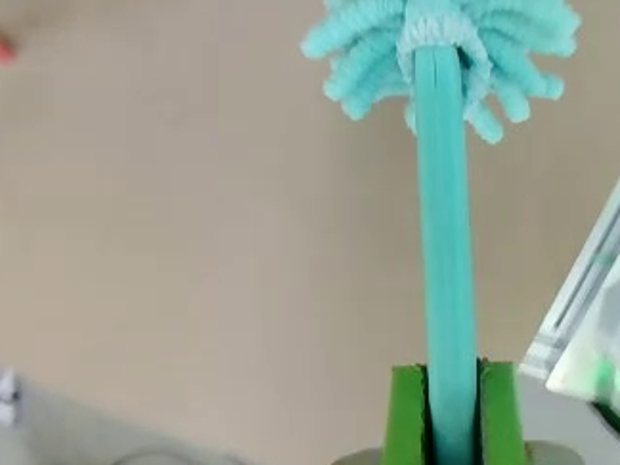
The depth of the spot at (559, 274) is 49 cm.
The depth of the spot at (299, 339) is 55 cm.
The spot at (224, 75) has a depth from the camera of 46 cm.
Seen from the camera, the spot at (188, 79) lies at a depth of 47 cm.
